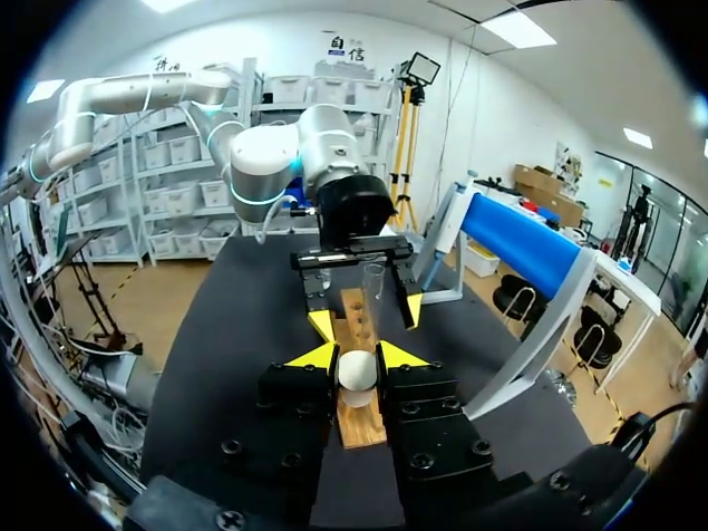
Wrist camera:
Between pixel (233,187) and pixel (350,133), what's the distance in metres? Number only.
0.21

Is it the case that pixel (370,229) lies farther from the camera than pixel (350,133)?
no

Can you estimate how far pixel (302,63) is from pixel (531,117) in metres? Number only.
3.17

